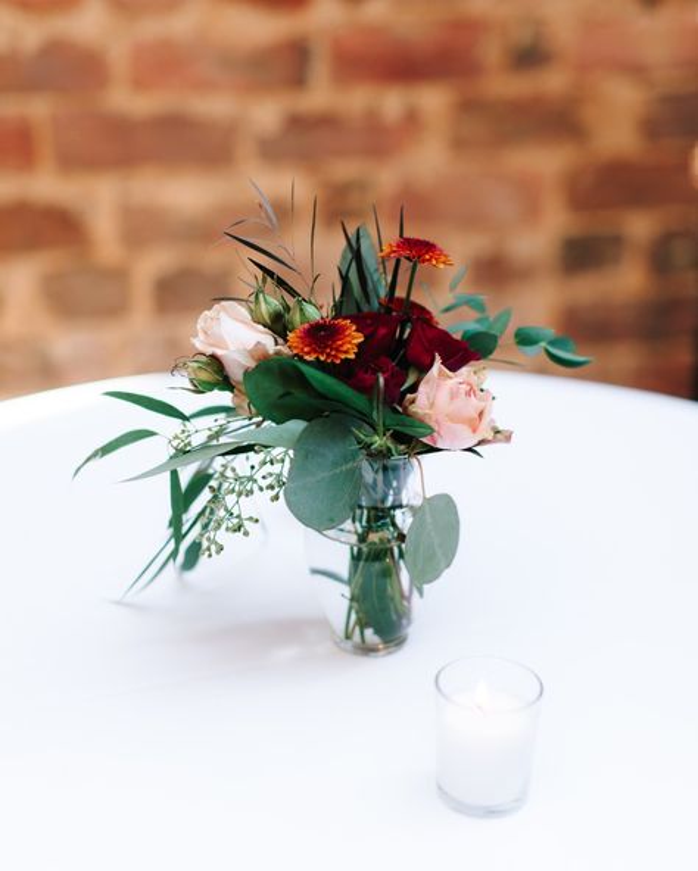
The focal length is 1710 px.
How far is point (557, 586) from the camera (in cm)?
109.0
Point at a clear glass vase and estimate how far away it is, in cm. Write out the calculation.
Location: (370, 562)
Edges: (355, 652), (385, 459)
Apparent size = √((385 − 355)² + (652 − 459)²) = 195 px
Physical size ≈ 11.4 cm
Depth = focal length × physical size ÷ apparent size = 1710 × 11.4 ÷ 195 = 100.0 cm
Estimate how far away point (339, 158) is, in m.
1.91
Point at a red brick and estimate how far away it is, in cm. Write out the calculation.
Location: (139, 140)
Edges: (55, 139), (230, 141)
Apparent size = √((230 − 55)² + (141 − 139)²) = 175 px
Physical size ≈ 18.9 cm
Depth = focal length × physical size ÷ apparent size = 1710 × 18.9 ÷ 175 = 184.7 cm
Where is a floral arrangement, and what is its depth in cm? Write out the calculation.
Location: (335, 408)
Edges: (145, 584), (458, 271)
Apparent size = √((458 − 145)² + (584 − 271)²) = 443 px
Physical size ≈ 24.7 cm
Depth = focal length × physical size ÷ apparent size = 1710 × 24.7 ÷ 443 = 95.3 cm
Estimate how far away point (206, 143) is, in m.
1.87
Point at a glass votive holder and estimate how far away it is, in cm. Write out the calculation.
Location: (486, 733)
Edges: (480, 815), (491, 656)
Apparent size = √((491 − 480)² + (815 − 656)²) = 159 px
Physical size ≈ 8.1 cm
Depth = focal length × physical size ÷ apparent size = 1710 × 8.1 ÷ 159 = 87.1 cm
